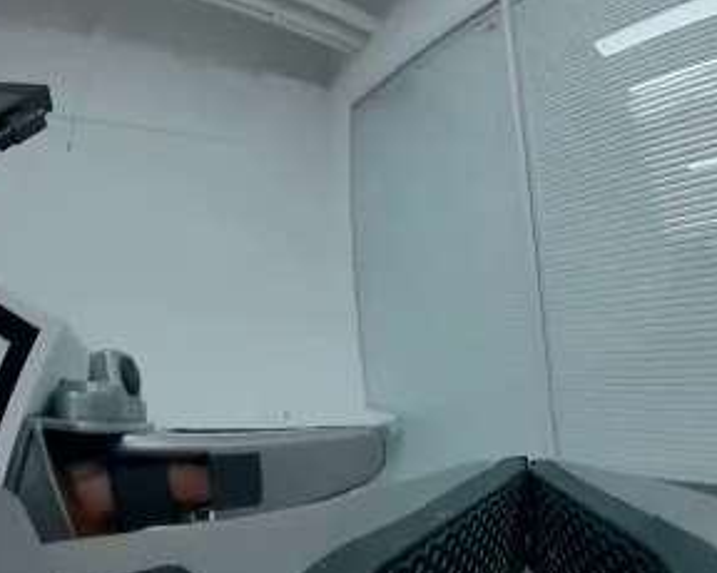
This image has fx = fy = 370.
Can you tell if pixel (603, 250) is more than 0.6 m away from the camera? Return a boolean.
true

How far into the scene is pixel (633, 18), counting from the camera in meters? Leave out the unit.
0.69

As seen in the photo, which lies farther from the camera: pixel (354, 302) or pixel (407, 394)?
pixel (354, 302)

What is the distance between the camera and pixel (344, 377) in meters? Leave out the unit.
1.87

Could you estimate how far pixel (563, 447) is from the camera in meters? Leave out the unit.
0.94

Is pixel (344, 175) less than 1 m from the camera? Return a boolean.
false

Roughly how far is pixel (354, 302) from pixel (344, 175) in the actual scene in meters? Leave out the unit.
0.64

